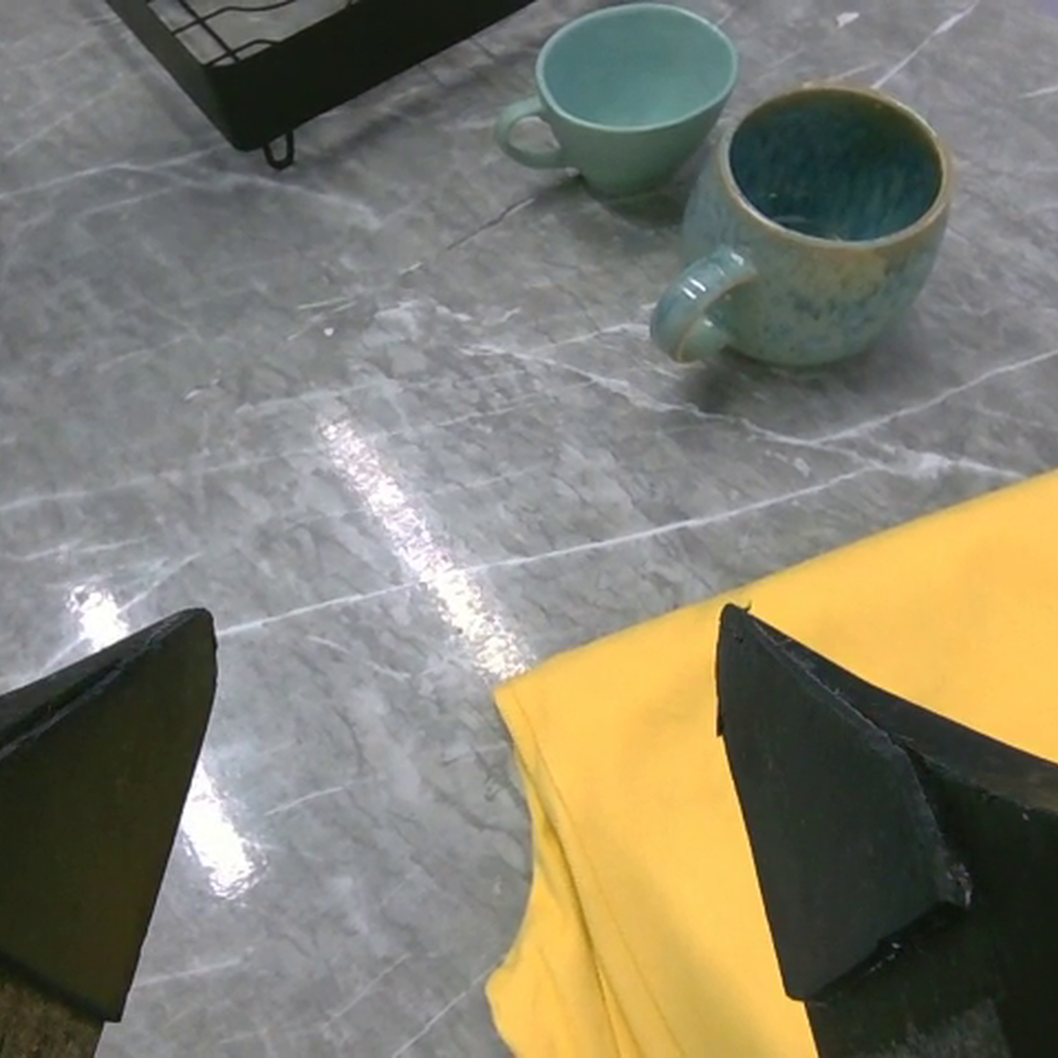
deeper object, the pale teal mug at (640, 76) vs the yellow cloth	the pale teal mug
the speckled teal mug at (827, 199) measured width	102 millimetres
